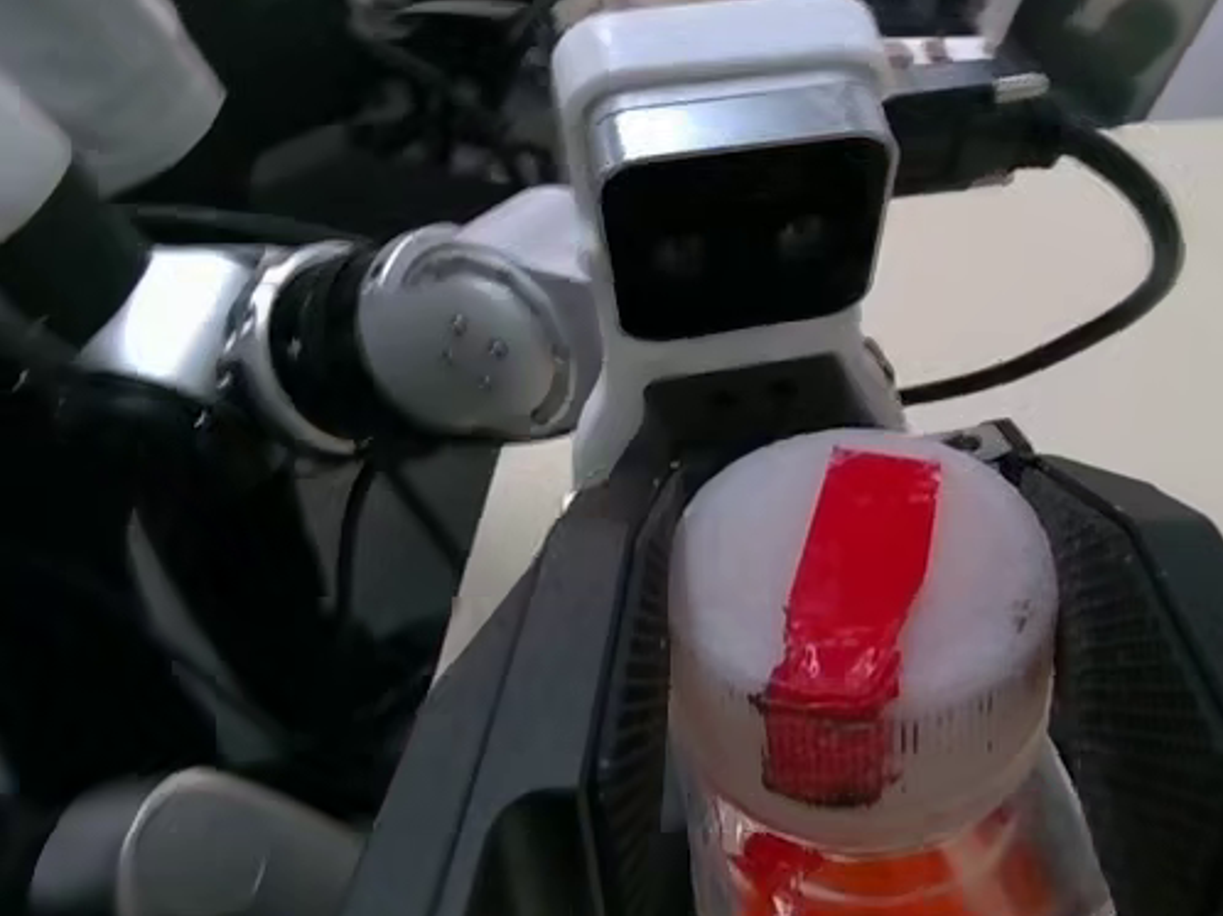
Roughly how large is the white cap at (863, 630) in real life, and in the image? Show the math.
Actual size ≈ 3.8 cm
Edges: (863, 430), (863, 850)
Apparent size = 850 − 430 = 420 px
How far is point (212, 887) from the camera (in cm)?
37.3
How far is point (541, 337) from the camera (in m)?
0.266
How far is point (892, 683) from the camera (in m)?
0.076
